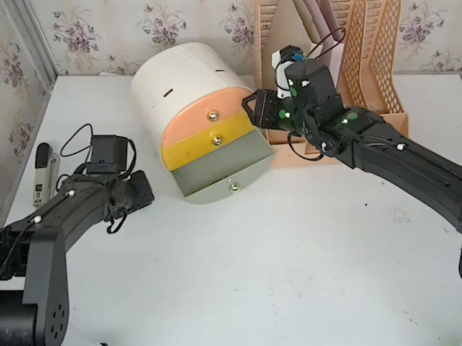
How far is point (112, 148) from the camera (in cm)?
75.1
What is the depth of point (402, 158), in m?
0.57
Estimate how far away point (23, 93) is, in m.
1.13
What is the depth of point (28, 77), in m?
1.17
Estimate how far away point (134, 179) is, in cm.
86.1
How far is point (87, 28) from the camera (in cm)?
116.2
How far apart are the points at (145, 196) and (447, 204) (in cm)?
54.4
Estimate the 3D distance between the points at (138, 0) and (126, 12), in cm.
5.0
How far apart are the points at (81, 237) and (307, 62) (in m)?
0.41
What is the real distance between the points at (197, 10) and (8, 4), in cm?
43.4
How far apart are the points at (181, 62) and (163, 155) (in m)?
0.20
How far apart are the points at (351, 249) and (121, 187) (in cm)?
47.6
